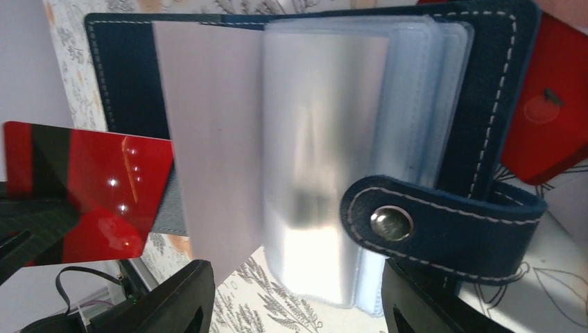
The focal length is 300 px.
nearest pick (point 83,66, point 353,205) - Point 353,205.
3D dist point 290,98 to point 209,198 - 4.4 cm.
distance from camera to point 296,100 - 8.6 cm.
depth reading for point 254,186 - 11.5 cm.
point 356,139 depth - 8.3 cm.
